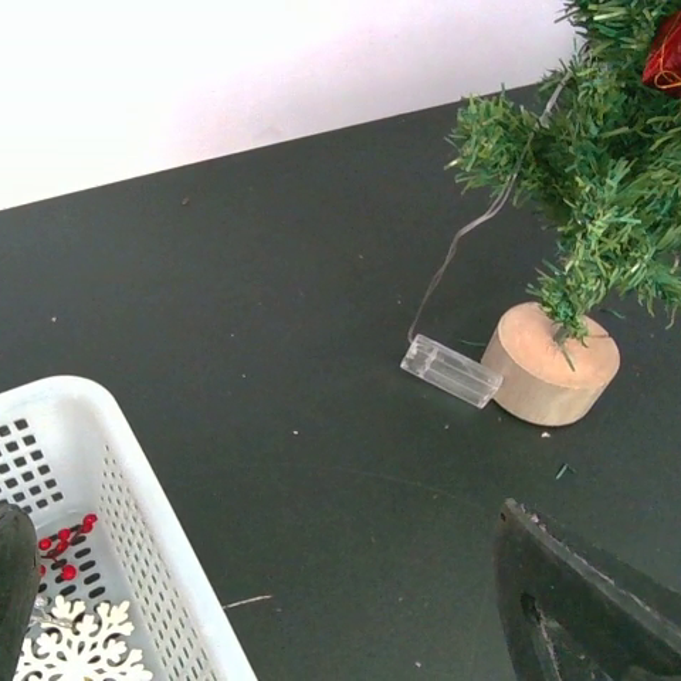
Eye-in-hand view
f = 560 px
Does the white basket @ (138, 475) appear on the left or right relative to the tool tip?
From what I can see, left.

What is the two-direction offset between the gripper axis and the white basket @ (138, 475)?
Shift 71mm left and 121mm down.

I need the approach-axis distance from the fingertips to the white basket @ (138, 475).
Estimated 165mm.

